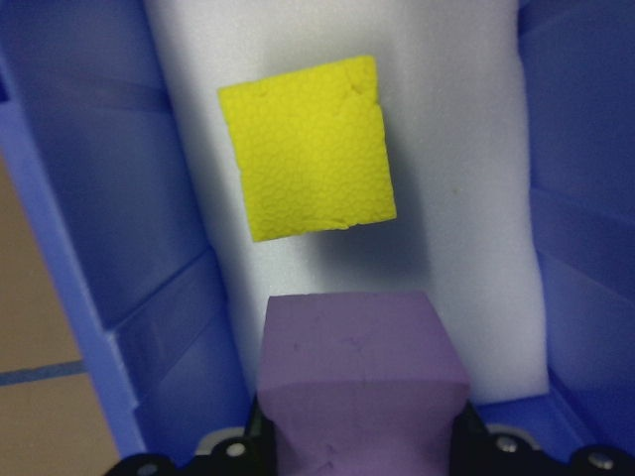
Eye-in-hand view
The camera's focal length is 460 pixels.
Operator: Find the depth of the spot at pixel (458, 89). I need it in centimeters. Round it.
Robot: 22 cm
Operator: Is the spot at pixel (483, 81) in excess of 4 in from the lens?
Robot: Yes
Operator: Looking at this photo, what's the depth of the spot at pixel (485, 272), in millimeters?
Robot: 242 mm
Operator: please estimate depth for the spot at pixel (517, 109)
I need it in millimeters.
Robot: 221 mm
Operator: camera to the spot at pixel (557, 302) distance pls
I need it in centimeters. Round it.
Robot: 23 cm
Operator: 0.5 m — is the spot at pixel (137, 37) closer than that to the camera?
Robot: Yes
